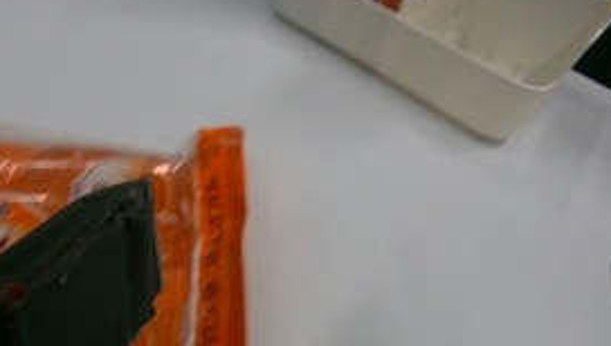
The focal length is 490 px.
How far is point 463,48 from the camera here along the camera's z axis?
0.423 metres

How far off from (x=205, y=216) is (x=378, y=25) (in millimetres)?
194

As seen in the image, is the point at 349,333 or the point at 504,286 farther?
the point at 504,286

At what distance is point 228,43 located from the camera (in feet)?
1.133

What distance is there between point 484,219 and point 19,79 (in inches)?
10.43

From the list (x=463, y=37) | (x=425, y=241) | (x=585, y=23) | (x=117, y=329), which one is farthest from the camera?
(x=463, y=37)

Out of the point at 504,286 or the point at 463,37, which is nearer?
the point at 504,286

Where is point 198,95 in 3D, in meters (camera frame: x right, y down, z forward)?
(-0.062, -0.046, 0.296)

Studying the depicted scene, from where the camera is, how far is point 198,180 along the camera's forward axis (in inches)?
8.57

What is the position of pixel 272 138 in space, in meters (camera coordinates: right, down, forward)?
(-0.018, -0.020, 0.283)

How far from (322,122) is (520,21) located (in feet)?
0.689

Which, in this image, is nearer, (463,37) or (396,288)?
(396,288)

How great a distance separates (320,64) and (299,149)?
9.9 cm

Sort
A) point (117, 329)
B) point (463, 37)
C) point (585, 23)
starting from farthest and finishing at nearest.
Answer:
point (463, 37) → point (585, 23) → point (117, 329)

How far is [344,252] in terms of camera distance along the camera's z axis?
234mm

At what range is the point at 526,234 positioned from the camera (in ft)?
0.891

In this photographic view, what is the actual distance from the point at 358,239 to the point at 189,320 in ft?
0.320

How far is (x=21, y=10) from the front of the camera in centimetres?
31.8

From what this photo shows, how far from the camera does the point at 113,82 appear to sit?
0.287 meters

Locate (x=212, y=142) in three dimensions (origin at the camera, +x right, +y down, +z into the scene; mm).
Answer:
(-43, -14, 234)

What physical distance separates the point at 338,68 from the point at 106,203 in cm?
29.4

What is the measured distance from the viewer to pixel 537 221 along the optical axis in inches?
11.14

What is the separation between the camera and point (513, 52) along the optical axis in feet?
1.333
